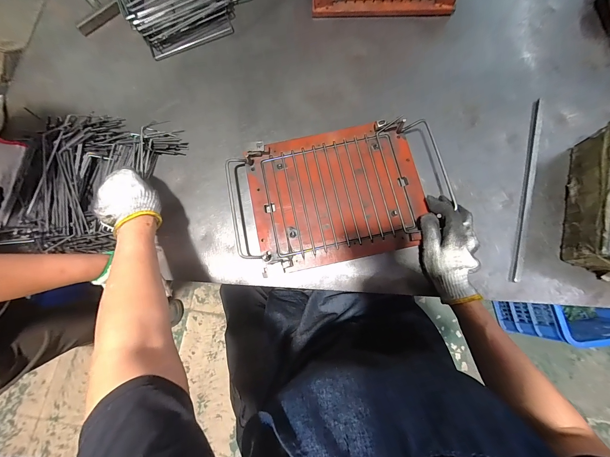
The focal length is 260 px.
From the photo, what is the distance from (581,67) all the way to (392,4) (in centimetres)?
39.1

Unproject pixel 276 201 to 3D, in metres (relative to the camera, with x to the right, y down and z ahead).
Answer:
(-0.052, -0.049, 0.474)

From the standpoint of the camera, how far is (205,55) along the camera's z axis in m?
0.582

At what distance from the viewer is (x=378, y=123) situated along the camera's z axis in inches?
18.87

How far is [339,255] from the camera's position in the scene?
448mm

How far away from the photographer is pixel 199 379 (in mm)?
1076

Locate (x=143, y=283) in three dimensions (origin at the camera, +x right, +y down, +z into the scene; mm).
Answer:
(-192, 66, 311)

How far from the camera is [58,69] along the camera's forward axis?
0.592m

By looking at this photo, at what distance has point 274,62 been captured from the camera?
1.889 feet

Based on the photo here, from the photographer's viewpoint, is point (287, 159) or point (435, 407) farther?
point (287, 159)

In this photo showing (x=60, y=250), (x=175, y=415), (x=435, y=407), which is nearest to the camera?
(x=175, y=415)

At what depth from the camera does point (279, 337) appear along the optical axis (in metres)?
0.524

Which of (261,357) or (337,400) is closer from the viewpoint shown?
(337,400)

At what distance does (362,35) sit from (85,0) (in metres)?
0.660

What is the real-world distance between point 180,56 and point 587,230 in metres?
0.822

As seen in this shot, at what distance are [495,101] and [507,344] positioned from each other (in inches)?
17.13

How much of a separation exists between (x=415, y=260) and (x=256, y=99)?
44.6cm

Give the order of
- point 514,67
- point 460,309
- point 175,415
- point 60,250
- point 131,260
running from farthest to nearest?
point 514,67, point 60,250, point 460,309, point 131,260, point 175,415

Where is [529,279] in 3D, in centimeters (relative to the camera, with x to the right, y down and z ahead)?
(37.0, 8.4, 43.3)

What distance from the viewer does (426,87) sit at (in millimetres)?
531

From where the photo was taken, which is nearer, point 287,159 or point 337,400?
point 337,400

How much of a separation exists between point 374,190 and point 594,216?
321 millimetres

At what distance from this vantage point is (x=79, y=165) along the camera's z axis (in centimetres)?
48.0
